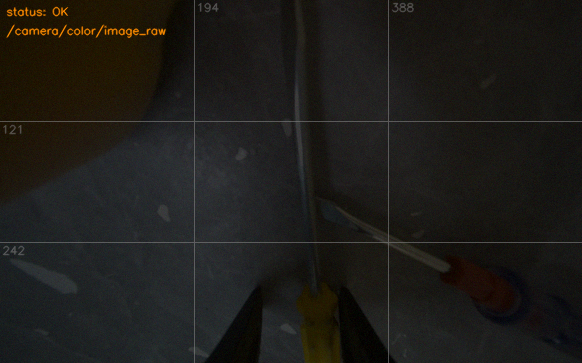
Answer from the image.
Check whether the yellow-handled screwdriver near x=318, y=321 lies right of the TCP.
yep
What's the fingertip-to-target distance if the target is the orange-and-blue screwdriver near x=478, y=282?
72 mm
